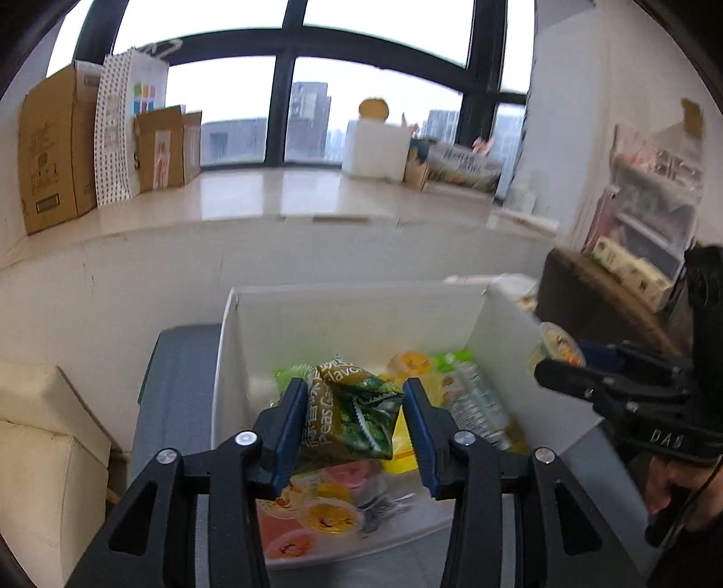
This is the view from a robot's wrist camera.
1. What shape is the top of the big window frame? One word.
Curved
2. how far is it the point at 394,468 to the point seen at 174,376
Just about 26.3 cm.
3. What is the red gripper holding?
The gripper is black; it holds a green packet.
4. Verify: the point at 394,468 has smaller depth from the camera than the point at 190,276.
yes
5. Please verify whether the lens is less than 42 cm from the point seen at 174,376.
yes
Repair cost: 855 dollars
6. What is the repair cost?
The repair cost is 855 dollars.
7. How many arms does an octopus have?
An octopus has eight arms.
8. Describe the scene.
A black gripper holds a shiny green packet over a white bin containing colorful packaged items. Behind it, cardboard boxes and other things sit on a ledge below large windows with buildings outside. A hand holds another black device at the right.
